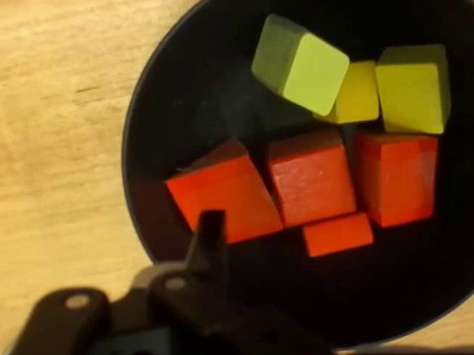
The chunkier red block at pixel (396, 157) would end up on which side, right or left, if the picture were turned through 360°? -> right
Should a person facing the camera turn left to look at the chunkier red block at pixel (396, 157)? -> yes
